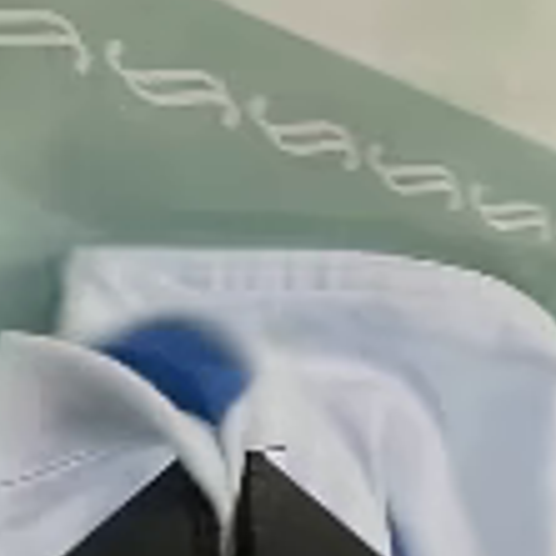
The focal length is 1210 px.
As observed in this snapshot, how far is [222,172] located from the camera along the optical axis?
0.252 meters

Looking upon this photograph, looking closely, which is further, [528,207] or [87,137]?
[528,207]

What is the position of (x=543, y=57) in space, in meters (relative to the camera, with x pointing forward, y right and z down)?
(0.294, 0.064, -0.053)

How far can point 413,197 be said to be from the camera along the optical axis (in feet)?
0.930

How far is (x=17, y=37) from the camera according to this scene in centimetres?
21.9

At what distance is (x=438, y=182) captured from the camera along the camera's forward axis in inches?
11.27

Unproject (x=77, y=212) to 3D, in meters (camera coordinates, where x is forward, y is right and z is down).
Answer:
(0.235, -0.039, -0.013)

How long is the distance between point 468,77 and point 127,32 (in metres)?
0.089

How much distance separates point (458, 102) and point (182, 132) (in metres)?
0.074

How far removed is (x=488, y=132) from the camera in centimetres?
29.1

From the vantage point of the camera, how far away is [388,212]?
0.920 ft

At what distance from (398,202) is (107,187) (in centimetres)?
7.5

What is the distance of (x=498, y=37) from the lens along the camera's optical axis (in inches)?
11.20

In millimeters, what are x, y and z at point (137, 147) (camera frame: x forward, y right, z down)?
(239, -28, -26)

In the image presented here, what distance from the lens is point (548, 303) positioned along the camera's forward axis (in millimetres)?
320

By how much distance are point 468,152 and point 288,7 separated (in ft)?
0.209

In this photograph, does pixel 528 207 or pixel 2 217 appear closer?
pixel 2 217

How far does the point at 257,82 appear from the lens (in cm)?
25.1

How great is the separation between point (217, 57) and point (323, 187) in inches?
1.60

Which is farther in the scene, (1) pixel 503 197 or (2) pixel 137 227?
(1) pixel 503 197

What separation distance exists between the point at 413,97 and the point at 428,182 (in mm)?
21
